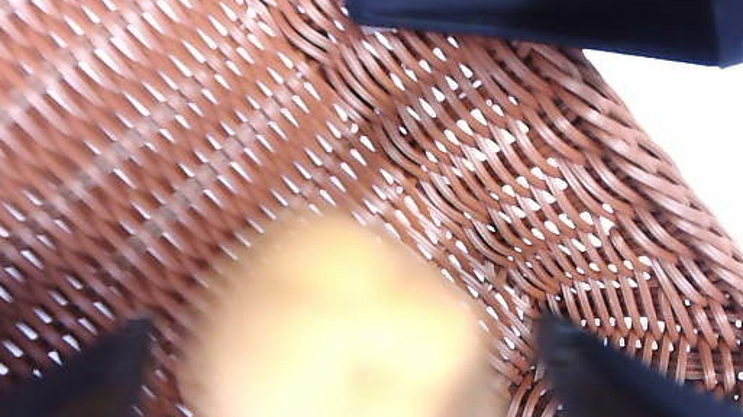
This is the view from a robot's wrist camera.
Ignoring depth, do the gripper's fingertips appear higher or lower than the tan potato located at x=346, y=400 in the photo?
higher
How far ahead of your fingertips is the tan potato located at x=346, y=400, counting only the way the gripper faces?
approximately 3 cm
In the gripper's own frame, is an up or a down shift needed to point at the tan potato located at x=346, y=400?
down
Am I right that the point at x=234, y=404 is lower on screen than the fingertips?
yes
